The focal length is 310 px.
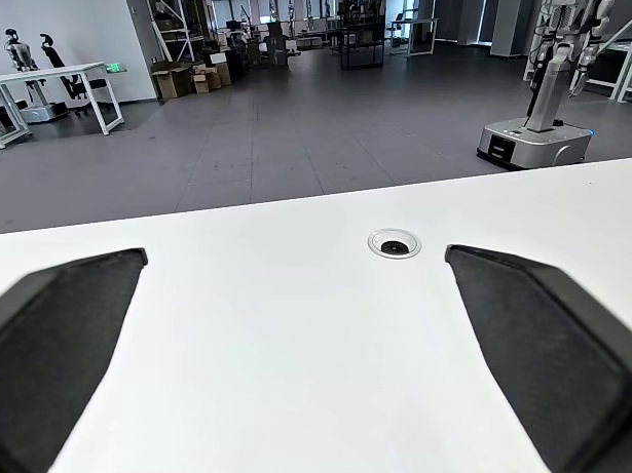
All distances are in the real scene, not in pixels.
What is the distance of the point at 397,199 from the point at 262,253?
0.220 meters

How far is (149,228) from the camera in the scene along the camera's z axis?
0.450 metres

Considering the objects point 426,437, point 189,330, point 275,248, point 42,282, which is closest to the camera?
point 42,282

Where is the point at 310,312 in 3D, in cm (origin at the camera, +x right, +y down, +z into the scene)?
(-0.5, 7.4, 29.8)

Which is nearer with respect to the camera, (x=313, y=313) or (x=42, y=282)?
(x=42, y=282)

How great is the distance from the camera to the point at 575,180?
0.478m

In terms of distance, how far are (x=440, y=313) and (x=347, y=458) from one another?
150 millimetres

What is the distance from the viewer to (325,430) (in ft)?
0.671

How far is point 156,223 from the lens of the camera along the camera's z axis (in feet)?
1.508

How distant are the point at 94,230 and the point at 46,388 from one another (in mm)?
489

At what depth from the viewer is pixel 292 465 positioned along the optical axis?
18.9 cm

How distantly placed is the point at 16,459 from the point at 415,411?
0.216 m

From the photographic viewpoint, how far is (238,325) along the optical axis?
0.291 metres

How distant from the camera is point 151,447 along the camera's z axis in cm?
20.5

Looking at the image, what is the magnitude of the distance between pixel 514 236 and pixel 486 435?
0.262 m

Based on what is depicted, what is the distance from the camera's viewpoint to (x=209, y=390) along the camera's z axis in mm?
237

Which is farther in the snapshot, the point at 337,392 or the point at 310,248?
the point at 310,248

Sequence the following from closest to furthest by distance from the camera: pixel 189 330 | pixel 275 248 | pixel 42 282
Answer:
1. pixel 42 282
2. pixel 189 330
3. pixel 275 248

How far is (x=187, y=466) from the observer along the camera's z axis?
0.635 ft

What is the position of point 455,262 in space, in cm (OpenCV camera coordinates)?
(4.3, 0.8, 9.4)

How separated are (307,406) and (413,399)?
7.6 centimetres

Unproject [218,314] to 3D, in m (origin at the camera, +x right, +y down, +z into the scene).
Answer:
(-0.096, 0.077, 0.304)

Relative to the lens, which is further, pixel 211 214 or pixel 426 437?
pixel 211 214
